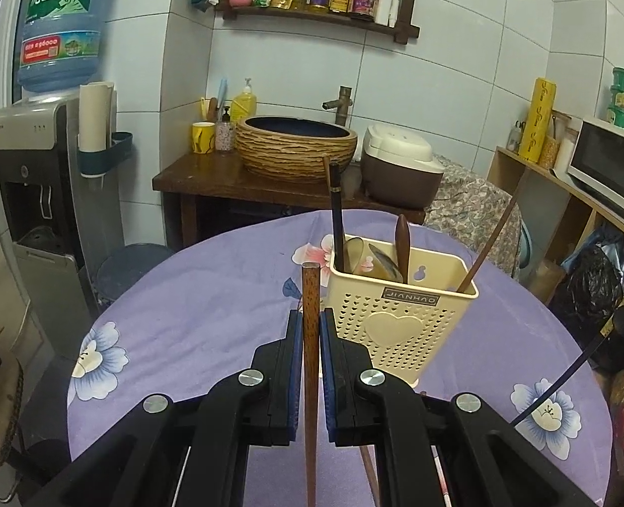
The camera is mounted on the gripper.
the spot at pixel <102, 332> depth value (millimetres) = 312
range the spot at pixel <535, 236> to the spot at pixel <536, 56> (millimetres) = 841
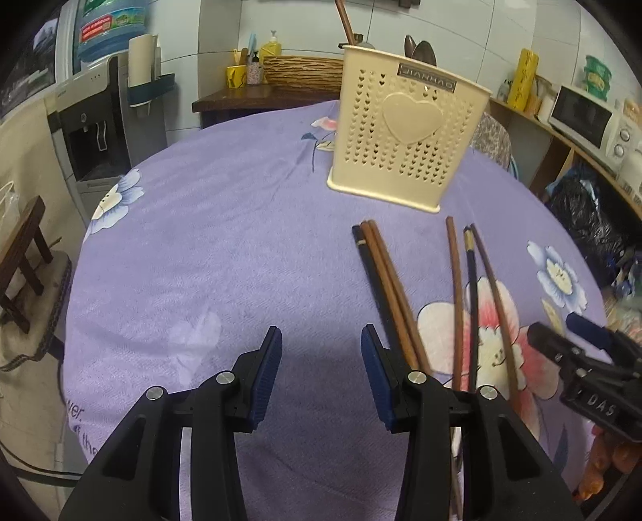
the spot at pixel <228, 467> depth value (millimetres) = 40
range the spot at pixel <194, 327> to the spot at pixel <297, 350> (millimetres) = 67
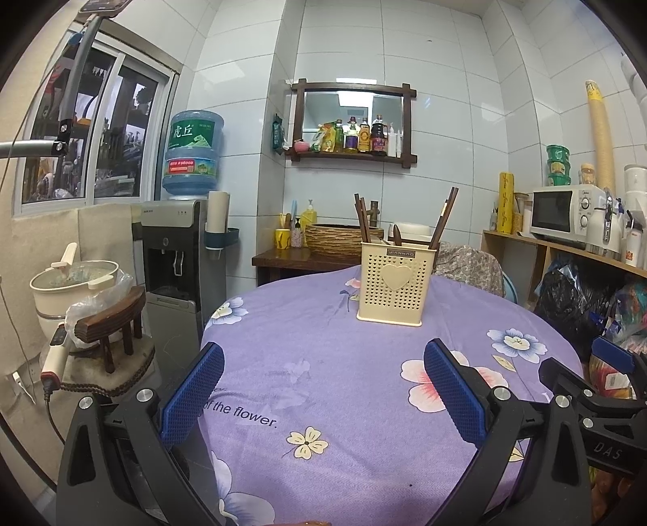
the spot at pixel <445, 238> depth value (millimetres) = 1391
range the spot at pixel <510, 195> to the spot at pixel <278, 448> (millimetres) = 1537
